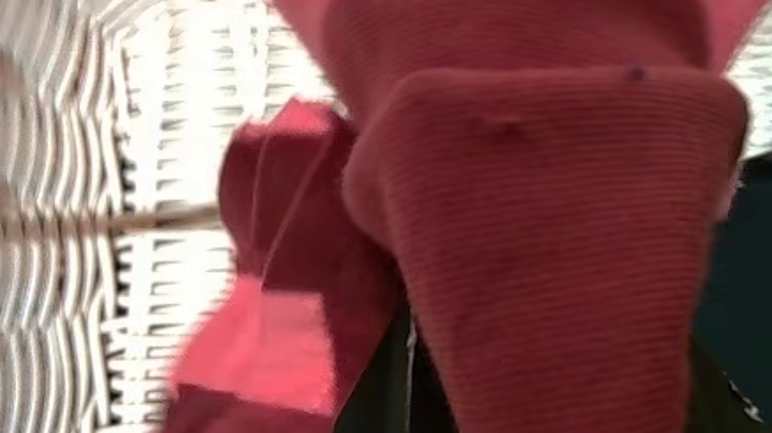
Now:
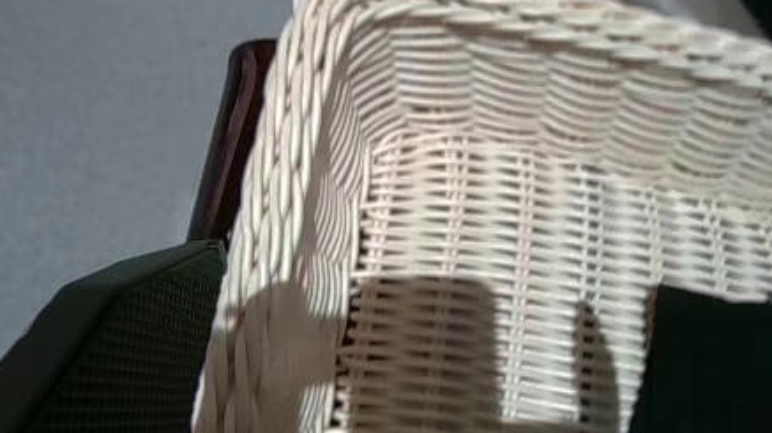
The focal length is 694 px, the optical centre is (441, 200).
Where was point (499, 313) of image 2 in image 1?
hidden
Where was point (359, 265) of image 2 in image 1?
[125, 207]
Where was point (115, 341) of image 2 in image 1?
on the gripper
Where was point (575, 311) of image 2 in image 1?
hidden
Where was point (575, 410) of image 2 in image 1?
hidden
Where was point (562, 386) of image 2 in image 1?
hidden
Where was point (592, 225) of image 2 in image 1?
hidden
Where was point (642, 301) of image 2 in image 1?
hidden
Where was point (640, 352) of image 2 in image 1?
hidden
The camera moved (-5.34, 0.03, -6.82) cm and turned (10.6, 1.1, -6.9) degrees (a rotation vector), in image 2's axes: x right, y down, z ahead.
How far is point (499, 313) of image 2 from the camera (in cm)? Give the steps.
Same point in image 1: hidden, so can't triangulate
Estimated depth ~ 23.5 cm
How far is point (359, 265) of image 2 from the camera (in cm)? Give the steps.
Same point in image 1: (125, 207)
Lens distortion: small
Without the rotation = (125, 207) rotated by (-10.6, -1.1, 6.9) degrees = (98, 297)
Parallax in x = 98 - 359 = -261 px
Pixels from centre = 98 - 441 = -343 px
Depth = (focal length * move right - pixels from centre * move ahead) / parallax = (694 * (-5.34) - (-343) * (-6.82)) / (-261) = (-3705.96 - 2339.26) / (-261) = -6045.22 / (-261) = 23.2 cm
